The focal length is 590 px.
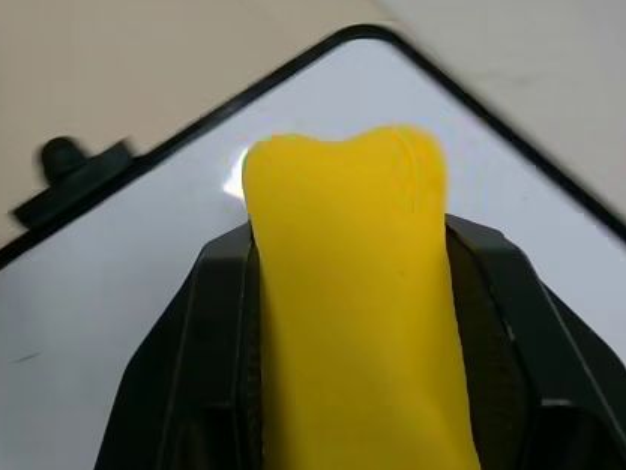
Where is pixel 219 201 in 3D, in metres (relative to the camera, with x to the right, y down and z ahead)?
(-0.021, -0.008, 0.134)

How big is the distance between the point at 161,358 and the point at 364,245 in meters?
0.036

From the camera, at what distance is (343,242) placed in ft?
0.297

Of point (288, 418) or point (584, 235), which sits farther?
point (584, 235)

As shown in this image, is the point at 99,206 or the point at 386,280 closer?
the point at 386,280

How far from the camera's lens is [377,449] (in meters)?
0.083

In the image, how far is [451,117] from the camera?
0.133 meters

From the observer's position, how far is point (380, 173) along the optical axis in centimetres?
9.4

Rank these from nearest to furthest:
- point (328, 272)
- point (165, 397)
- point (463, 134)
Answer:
point (165, 397)
point (328, 272)
point (463, 134)

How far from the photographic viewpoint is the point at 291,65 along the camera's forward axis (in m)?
0.143

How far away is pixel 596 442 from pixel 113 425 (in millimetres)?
50

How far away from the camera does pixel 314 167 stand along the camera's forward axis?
0.308ft

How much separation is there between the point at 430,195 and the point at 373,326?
23mm

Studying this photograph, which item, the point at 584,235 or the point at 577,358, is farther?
the point at 584,235

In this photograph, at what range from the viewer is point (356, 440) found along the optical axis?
8.4 cm

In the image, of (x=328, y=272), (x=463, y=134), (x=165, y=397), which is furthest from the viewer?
(x=463, y=134)

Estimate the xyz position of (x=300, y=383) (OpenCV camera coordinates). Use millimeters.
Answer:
(-2, 21, 86)

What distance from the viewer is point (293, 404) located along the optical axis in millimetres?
85

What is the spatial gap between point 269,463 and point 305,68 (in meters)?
0.094

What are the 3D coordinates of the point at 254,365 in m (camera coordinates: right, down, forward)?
(-0.007, 0.016, 0.075)

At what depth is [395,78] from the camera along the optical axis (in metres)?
0.138

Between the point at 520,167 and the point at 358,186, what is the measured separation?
0.049 m
